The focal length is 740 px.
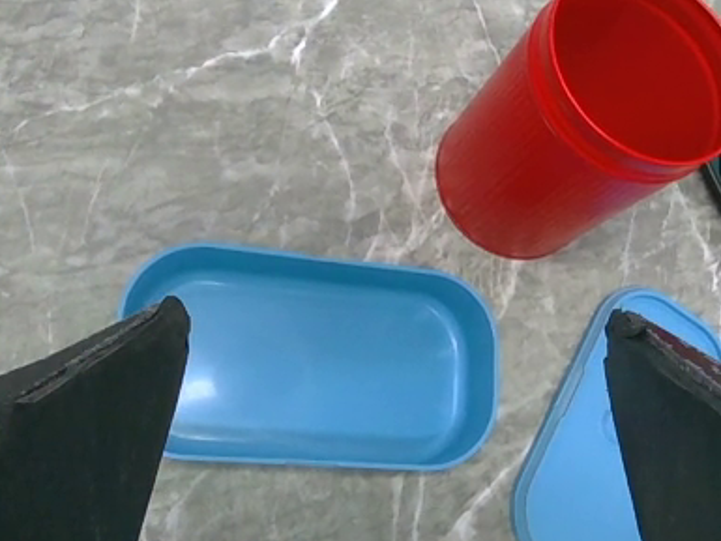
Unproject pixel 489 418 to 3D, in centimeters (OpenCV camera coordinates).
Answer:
(6.7, 7.6, 37.9)

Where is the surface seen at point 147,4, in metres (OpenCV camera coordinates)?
(-0.126, -0.158, 0.437)

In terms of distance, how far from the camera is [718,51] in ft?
1.12

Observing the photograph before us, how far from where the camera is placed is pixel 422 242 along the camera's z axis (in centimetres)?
43.9

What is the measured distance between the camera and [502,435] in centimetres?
42.0

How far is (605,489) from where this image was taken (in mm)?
418

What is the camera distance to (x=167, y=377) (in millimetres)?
144

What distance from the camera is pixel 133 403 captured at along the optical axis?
0.13m

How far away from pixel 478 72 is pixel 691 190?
0.570 feet

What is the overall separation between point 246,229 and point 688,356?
328 mm

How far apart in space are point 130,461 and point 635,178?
26.6 cm

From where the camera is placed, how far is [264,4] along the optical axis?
45.6 centimetres

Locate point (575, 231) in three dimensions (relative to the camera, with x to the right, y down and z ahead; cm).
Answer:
(12.1, -2.2, 40.3)

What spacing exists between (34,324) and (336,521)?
0.18 metres

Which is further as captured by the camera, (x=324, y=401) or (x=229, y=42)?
(x=229, y=42)

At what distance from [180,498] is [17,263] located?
0.14 meters

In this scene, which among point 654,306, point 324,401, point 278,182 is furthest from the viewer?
point 654,306

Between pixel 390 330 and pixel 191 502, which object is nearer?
pixel 191 502

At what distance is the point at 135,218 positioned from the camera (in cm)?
40.4

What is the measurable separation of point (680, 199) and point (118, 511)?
0.46 m

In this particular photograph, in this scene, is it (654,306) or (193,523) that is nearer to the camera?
(193,523)

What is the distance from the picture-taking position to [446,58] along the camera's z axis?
477mm

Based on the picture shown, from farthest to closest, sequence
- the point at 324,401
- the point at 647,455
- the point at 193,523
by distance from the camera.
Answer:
1. the point at 324,401
2. the point at 193,523
3. the point at 647,455
